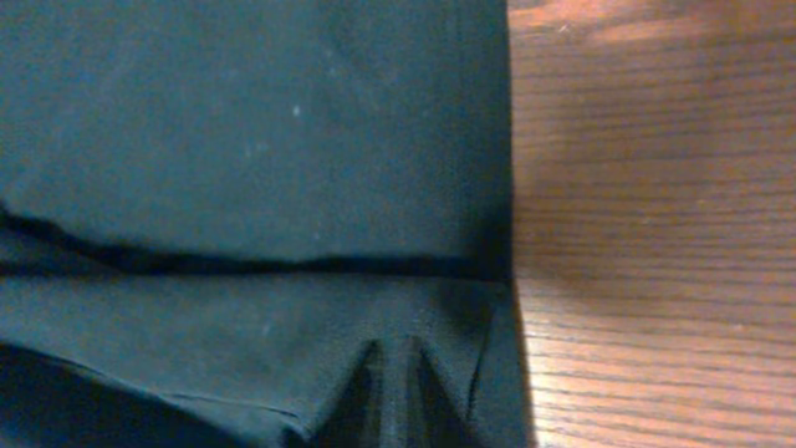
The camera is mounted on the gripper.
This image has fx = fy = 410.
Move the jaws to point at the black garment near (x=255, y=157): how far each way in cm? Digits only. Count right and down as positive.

[-5.8, -2.6]

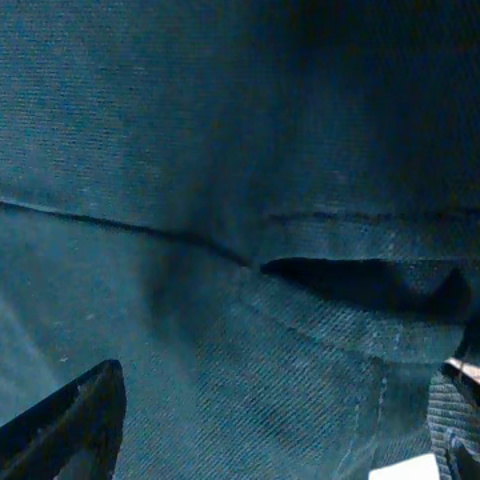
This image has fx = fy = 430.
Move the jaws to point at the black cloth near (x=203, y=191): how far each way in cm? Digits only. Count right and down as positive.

[-1.9, -3.7]

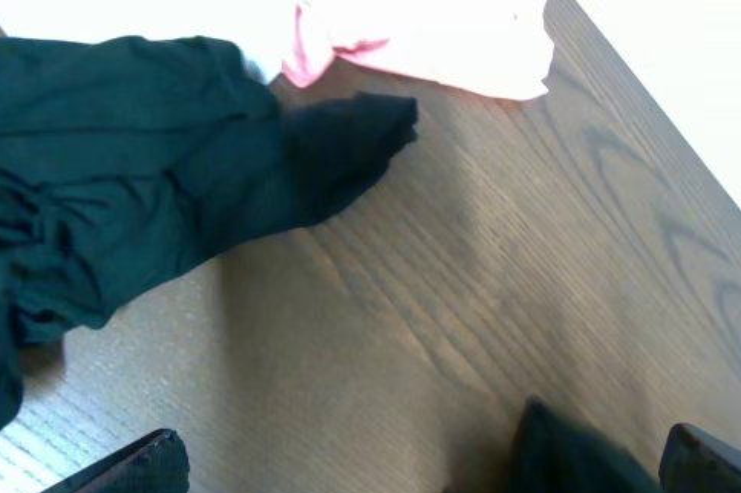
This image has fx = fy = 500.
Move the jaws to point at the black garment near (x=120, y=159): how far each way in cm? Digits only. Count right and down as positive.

[-12.5, -2.4]

